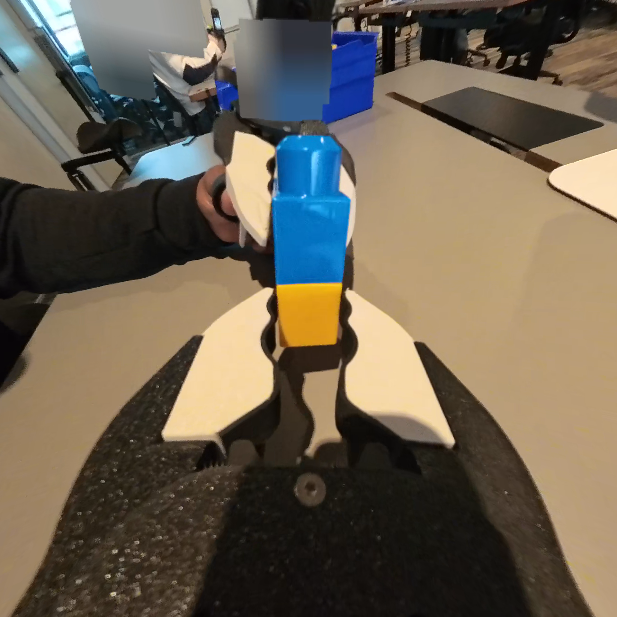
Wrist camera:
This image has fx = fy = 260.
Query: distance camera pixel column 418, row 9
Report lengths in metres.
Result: about 2.099 m
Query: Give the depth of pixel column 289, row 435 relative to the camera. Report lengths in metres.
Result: about 0.164 m
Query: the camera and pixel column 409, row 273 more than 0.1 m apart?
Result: yep
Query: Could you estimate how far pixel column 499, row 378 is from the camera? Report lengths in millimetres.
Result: about 158 mm
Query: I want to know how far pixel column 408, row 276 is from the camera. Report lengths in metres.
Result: about 0.224 m
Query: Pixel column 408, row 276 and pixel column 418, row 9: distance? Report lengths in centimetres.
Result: about 314.7 cm
